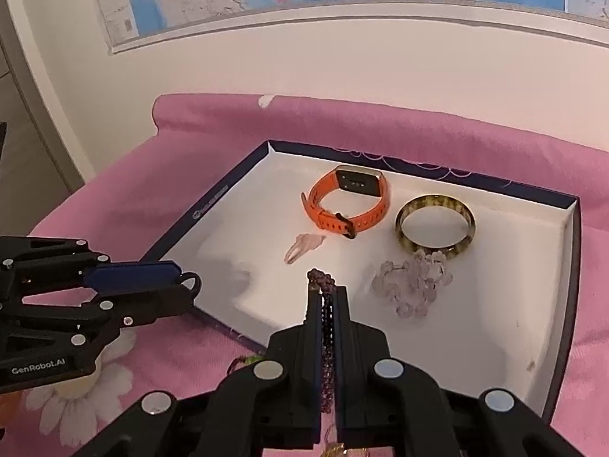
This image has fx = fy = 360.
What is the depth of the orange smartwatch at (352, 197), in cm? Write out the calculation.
Actual size ≈ 6.8 cm
Edges: (315, 224), (384, 176)
Size in pixels = √((384 - 315)² + (224 - 176)²) = 84 px
Depth = focal length · actual size / size in pixels = 360 · 6.8 / 84 = 29.1 cm
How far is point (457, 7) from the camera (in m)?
0.252
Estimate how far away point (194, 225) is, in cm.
30.0
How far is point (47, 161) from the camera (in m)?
1.079
